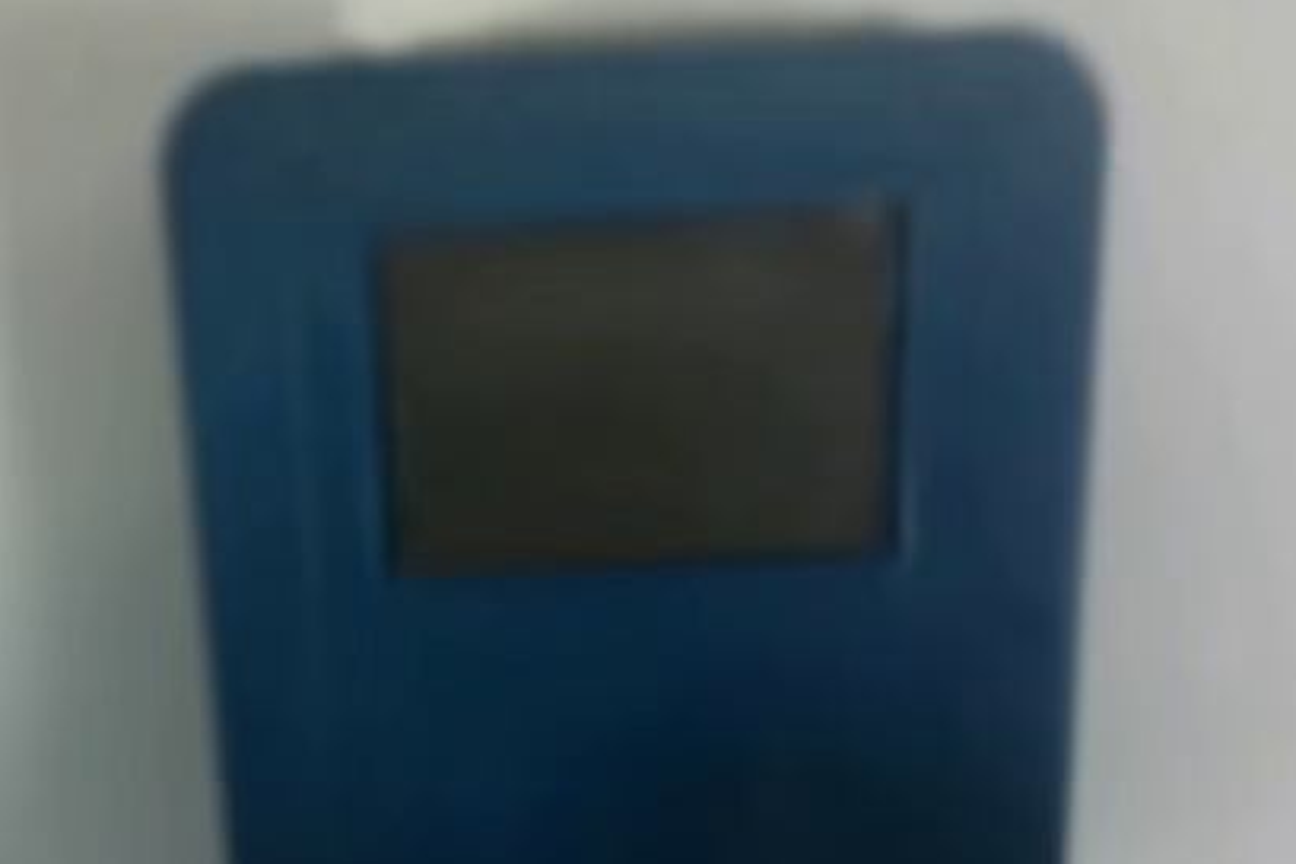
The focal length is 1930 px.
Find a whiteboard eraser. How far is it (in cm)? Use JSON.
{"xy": [640, 795], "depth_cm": 12.3}
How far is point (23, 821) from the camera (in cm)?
14.7
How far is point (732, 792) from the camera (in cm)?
12.3
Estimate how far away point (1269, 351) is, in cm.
13.7
